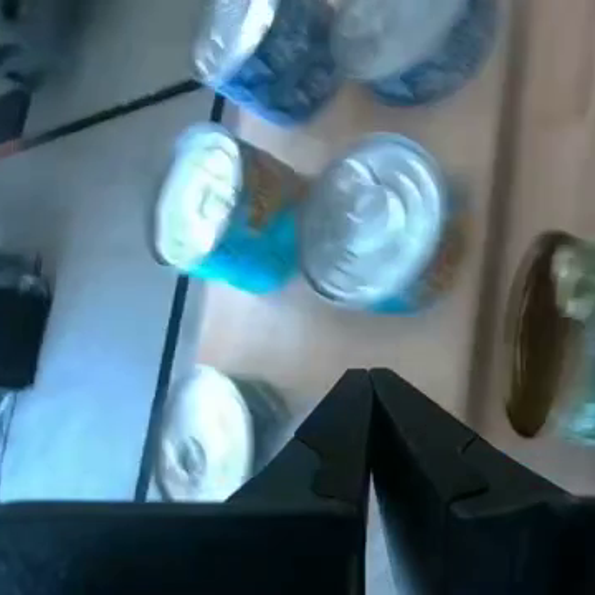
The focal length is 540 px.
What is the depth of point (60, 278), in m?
2.62
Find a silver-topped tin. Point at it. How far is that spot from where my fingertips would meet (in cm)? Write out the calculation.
Where the fingertips would meet: at (373, 396), depth ≈ 11.0 cm
Silver-topped tin: at (380, 245), depth ≈ 25.0 cm
Forward = object depth - fingertip depth = 25.0 - 11.0 = 14.0 cm
Right of the fingertips ≈ 1.6 cm
Down from the fingertips ≈ -4.6 cm
Total distance = sqrt(forward^2 + right^2 + down^2) = sqrt(14.0^2 + 1.6^2 + (-4.6)^2) = 14.8 cm
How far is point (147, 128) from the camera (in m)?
2.39
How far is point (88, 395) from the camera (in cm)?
223.1
